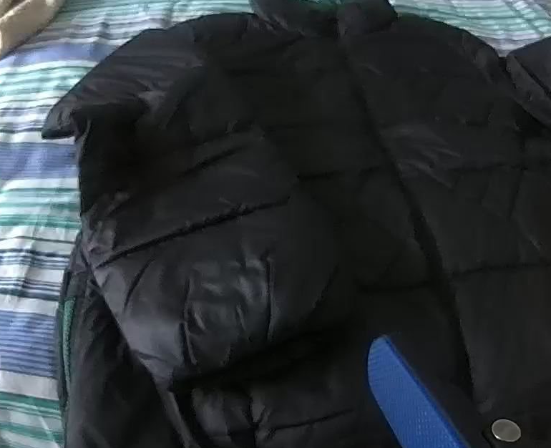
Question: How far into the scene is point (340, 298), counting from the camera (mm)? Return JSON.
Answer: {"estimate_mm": 239}

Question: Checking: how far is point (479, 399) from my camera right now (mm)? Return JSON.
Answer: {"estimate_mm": 237}

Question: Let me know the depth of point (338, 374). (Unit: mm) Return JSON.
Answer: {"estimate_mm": 235}

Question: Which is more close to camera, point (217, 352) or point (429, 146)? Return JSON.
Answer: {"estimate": "point (217, 352)"}

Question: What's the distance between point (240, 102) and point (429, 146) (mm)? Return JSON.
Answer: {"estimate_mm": 174}

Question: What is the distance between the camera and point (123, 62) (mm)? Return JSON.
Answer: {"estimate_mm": 407}

